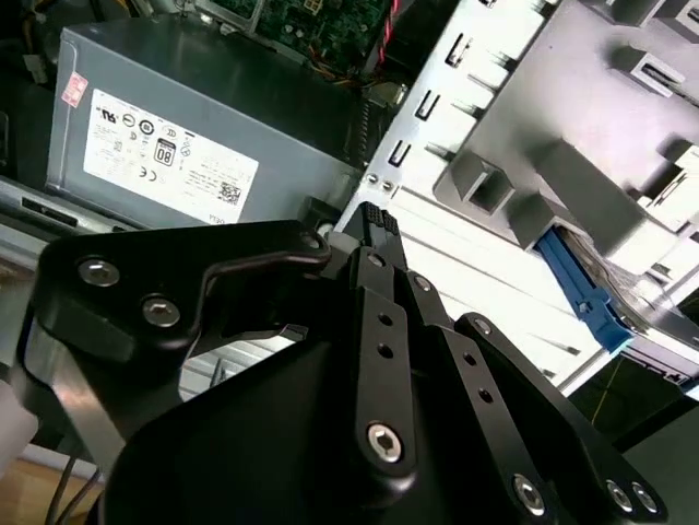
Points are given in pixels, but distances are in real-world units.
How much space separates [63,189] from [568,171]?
1.040ft

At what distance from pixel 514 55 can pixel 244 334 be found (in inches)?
11.89

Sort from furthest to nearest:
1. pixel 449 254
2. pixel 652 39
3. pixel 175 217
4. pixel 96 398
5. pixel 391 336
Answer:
1. pixel 449 254
2. pixel 652 39
3. pixel 175 217
4. pixel 391 336
5. pixel 96 398

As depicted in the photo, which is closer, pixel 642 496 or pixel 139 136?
pixel 642 496

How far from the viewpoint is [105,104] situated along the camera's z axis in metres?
0.191

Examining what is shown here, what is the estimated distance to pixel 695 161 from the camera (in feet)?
1.071

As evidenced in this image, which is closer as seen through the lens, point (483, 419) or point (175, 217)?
point (483, 419)

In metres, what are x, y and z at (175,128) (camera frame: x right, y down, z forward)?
(-0.078, -0.060, 0.195)

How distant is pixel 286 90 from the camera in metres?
0.245

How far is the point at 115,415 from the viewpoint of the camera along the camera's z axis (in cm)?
6.4

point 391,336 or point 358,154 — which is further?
point 358,154

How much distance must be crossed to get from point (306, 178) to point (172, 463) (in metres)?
0.162

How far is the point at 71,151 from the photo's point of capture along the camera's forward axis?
0.204 metres

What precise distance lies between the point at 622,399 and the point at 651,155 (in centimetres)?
168.0

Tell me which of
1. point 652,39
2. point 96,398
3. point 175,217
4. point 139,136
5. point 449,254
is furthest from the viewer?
point 449,254

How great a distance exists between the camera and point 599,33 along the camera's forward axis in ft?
0.963

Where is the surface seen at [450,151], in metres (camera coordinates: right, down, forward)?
(0.084, -0.089, 0.352)

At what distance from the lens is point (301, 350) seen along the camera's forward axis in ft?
0.283

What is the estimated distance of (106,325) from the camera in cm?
6.5

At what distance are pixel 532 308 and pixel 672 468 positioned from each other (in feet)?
5.779

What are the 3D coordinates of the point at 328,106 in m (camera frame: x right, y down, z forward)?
(-0.012, -0.092, 0.258)

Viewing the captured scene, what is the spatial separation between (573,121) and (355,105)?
17.2 centimetres

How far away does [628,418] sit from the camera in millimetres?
1720
